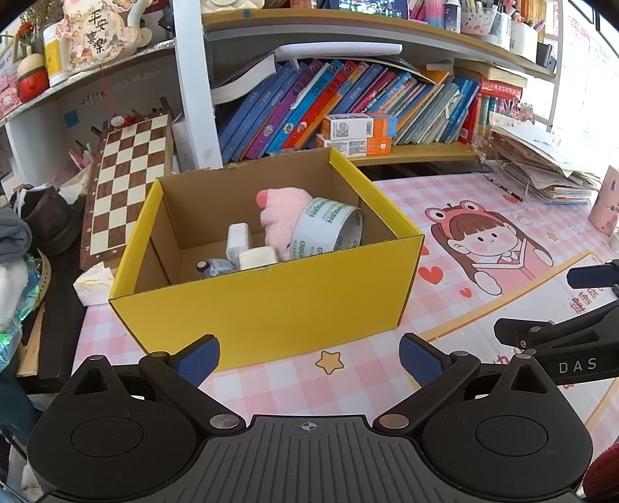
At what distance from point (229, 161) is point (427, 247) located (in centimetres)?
40.0

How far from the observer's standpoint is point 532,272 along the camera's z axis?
33.9 cm

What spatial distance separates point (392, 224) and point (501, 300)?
19.7cm

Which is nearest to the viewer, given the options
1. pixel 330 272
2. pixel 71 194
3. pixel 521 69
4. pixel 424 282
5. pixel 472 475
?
pixel 472 475

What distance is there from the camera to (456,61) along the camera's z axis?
59.6 centimetres

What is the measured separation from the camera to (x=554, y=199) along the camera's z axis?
48.5cm

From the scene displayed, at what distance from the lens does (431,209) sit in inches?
18.32

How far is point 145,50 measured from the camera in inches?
12.59

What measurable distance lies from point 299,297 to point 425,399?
15.2cm

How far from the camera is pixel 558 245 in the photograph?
0.387m

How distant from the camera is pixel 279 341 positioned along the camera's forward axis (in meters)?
0.244

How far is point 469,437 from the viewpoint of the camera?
1.92 inches

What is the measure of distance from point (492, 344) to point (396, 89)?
52.3cm

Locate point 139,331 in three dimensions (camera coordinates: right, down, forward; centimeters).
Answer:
(-13.2, 5.0, 19.1)

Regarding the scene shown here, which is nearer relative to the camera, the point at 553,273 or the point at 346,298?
the point at 346,298

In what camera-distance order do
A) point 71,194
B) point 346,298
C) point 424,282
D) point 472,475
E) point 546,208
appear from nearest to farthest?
point 472,475 < point 346,298 < point 424,282 < point 71,194 < point 546,208

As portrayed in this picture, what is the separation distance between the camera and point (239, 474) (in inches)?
1.72

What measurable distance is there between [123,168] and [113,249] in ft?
0.480

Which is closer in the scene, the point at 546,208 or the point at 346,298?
the point at 346,298

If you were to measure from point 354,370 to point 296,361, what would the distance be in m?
0.056

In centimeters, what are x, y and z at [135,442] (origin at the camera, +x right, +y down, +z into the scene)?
(-3.9, 3.9, 4.7)

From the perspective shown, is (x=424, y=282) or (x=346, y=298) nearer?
(x=346, y=298)

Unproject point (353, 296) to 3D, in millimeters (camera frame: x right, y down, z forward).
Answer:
(34, 24, 230)
